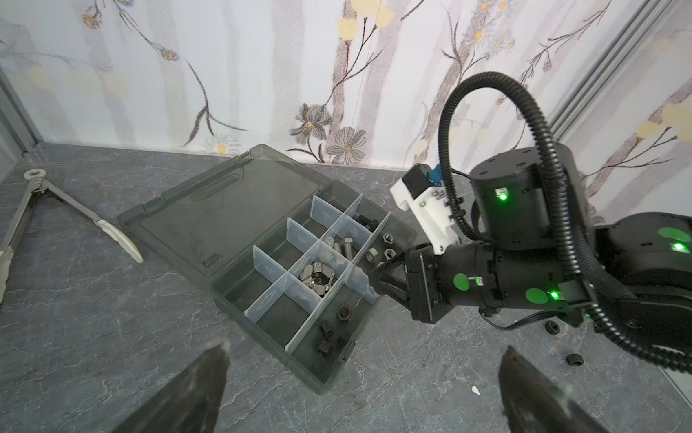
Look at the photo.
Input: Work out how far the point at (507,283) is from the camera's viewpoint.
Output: The camera is separated from the point at (507,283) by 21.3 centimetres.
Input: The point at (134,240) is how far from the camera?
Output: The z-distance from the camera to the point at (134,240) is 43.5 centimetres.
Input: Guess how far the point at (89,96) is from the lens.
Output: Relative to the camera, the point at (89,96) sits at a depth of 50.7 centimetres.
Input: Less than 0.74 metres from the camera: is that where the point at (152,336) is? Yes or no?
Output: yes
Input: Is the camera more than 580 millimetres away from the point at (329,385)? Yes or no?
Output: no
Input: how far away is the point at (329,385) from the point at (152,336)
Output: The vector from the point at (152,336) to the point at (329,385) has a length of 23.0 centimetres.
